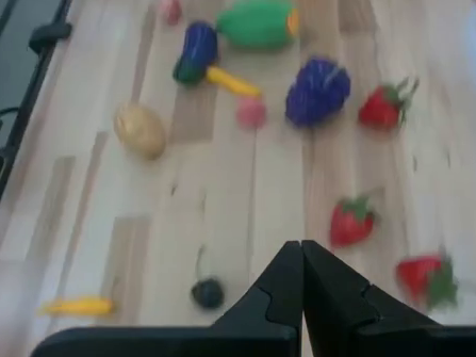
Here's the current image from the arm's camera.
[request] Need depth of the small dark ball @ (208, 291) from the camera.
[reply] 259 millimetres
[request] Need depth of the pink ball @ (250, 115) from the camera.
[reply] 323 millimetres
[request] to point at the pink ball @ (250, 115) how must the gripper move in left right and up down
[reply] 26 millimetres left / 11 millimetres up
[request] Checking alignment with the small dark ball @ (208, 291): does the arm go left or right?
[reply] Left
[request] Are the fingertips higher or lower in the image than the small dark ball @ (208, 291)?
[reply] Higher
